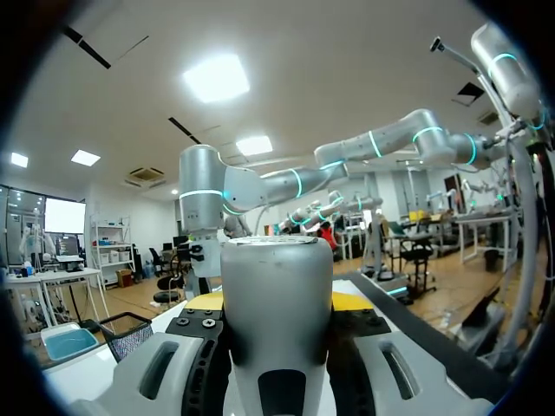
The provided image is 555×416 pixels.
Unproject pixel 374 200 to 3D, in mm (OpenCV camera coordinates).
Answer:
(1030, -154, 1865)

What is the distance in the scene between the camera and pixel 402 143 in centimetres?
50.0

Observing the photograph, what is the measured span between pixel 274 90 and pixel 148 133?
76.55 inches

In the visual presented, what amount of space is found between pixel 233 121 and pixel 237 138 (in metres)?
0.485

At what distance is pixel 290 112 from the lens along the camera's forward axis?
2361 millimetres

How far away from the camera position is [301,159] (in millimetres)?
4035

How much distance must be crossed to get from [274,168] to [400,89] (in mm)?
3322

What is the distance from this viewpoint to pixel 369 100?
2.038 meters

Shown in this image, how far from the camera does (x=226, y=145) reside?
3.049 m

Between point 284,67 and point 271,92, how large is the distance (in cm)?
43.7

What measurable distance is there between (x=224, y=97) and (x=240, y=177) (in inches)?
79.68

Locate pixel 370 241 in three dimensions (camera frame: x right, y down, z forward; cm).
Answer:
(108.7, 33.0, 204.7)

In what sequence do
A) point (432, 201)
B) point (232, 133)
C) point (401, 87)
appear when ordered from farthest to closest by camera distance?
point (432, 201) > point (232, 133) > point (401, 87)

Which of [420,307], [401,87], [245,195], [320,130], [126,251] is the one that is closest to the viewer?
[245,195]

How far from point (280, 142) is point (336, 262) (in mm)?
3018

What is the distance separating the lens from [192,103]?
1765 mm

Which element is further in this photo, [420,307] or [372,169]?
[372,169]

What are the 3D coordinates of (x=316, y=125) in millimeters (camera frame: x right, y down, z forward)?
(570, -1485, 2765)

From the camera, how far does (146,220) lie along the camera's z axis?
4.323 meters

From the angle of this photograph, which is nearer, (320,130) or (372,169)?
(320,130)

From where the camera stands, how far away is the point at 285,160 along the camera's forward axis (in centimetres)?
403.8

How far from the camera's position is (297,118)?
2.539 meters

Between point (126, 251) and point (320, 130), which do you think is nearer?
point (320, 130)
